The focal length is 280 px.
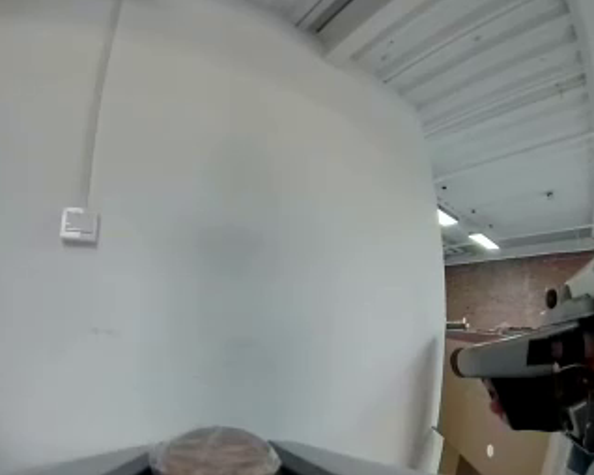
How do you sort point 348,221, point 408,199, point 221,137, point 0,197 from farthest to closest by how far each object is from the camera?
1. point 408,199
2. point 348,221
3. point 221,137
4. point 0,197

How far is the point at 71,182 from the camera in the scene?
577 mm

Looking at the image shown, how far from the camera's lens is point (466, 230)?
5047 millimetres

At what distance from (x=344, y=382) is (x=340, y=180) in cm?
82.0

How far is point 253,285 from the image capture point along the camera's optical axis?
0.842 m

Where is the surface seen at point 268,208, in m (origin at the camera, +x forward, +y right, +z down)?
(0.953, -0.093, -0.097)

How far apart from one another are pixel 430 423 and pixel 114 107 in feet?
6.774

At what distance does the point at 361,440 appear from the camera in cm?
101.3

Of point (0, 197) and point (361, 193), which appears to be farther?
point (361, 193)

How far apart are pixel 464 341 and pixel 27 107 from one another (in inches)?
78.85

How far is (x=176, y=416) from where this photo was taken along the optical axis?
58.9 cm

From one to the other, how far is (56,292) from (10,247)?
160mm

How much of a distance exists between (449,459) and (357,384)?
849 mm

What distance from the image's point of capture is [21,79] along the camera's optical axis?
0.538m

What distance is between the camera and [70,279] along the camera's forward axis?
1.699 ft

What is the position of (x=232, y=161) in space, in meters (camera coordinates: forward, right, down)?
(0.909, -0.198, -0.249)

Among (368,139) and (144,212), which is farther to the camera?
(368,139)

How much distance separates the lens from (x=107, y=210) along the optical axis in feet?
2.034

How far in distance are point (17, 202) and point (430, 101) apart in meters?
2.508

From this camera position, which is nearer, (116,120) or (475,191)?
(116,120)

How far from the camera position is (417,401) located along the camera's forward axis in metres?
1.334

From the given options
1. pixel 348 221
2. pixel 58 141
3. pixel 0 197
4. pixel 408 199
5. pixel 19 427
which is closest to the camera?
pixel 19 427

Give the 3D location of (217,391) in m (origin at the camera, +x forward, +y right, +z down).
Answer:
(0.683, -0.209, 0.428)
